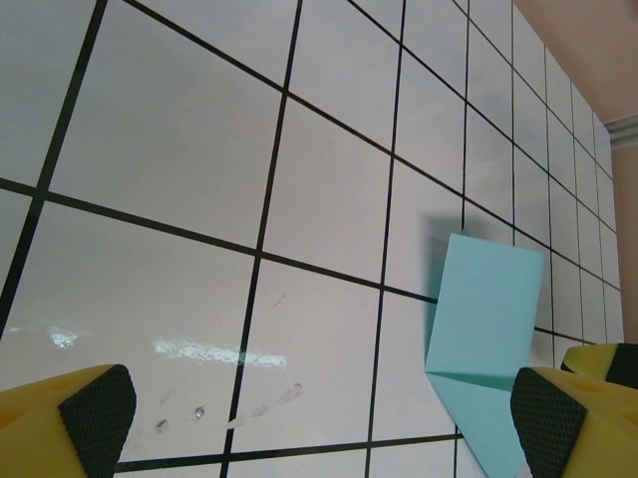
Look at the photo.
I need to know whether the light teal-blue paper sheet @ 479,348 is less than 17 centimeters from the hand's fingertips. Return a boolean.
False
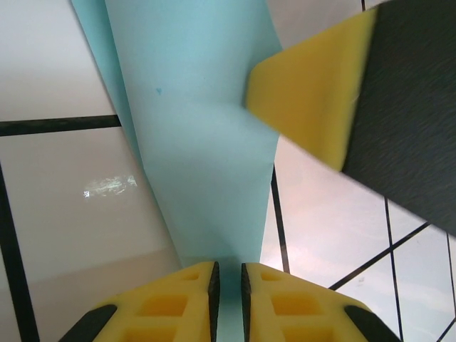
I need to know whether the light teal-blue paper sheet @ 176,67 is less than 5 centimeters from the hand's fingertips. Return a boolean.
False
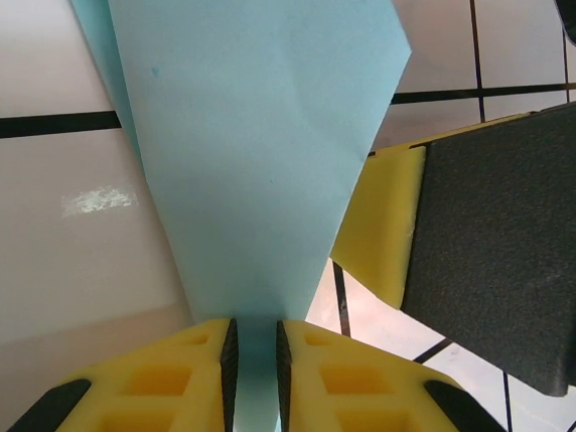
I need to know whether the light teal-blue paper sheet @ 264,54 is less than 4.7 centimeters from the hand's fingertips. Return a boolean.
False
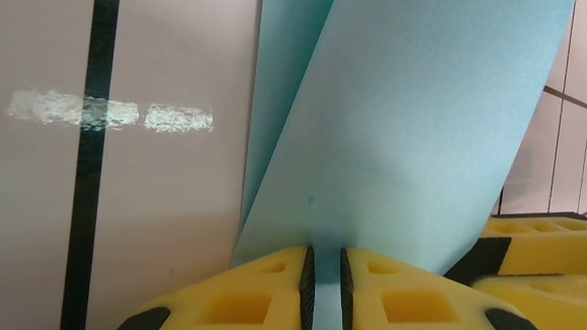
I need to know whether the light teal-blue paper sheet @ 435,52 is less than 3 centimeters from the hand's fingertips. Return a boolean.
False
